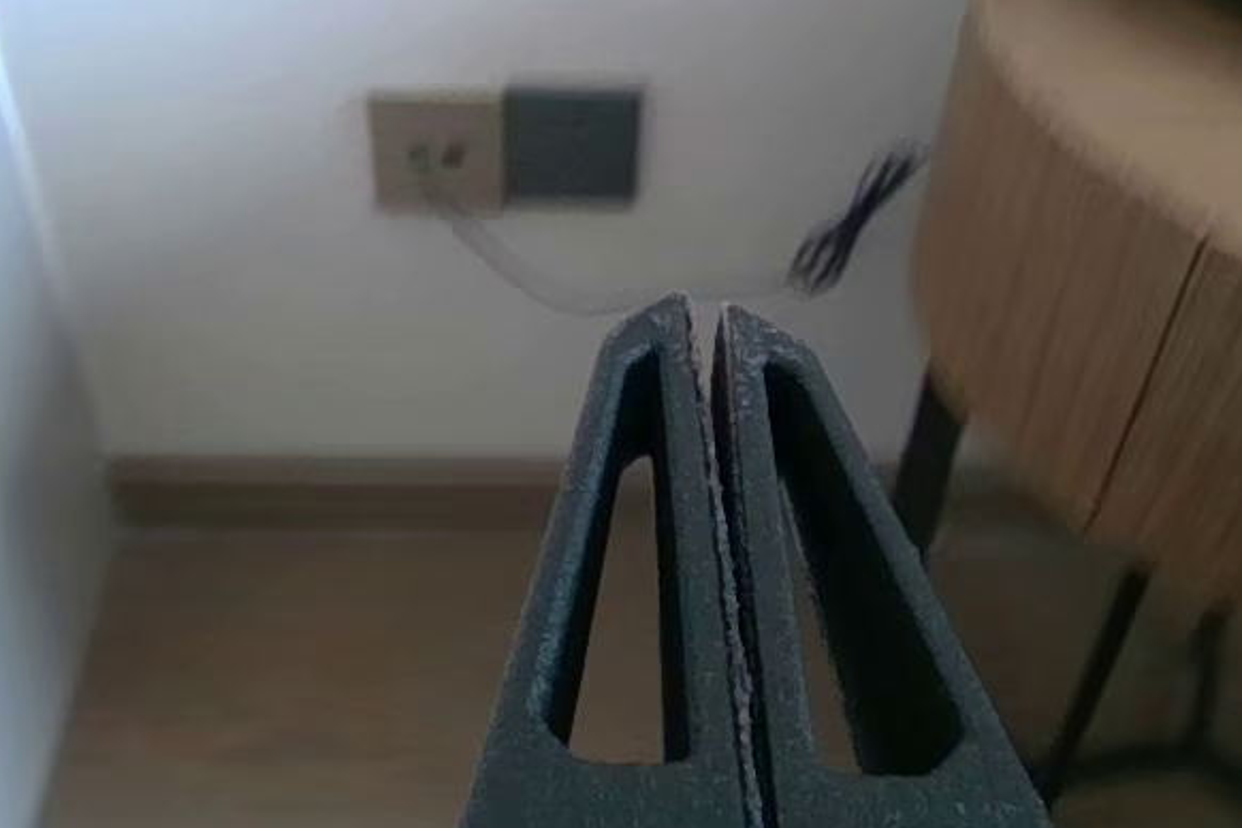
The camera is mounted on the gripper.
Question: Would the wall socket near <432, 124> go between two walls 40 millimeters apart? Reply YES or NO.
Answer: NO.

Question: camera to the wall socket near <432, 124> distance pls
Tell me briefly.
Answer: About 914 millimeters from the camera.

